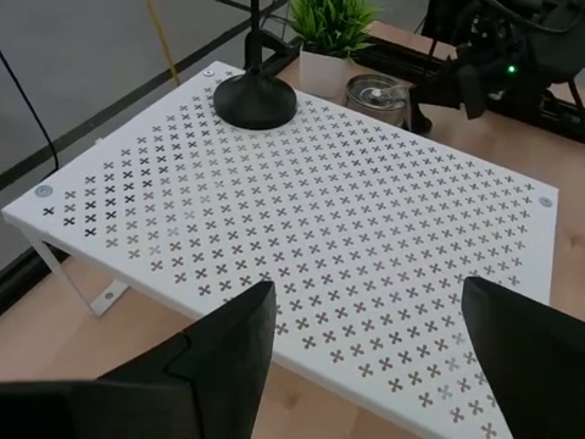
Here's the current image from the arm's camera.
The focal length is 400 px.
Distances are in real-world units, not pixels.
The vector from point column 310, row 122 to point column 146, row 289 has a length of 182 millimeters.
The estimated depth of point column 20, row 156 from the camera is 1710 millimeters.
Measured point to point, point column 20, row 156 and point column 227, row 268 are 1844 millimeters apart.
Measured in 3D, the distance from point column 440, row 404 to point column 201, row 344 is 161 millimeters.
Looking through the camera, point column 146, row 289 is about 226 millimeters away.
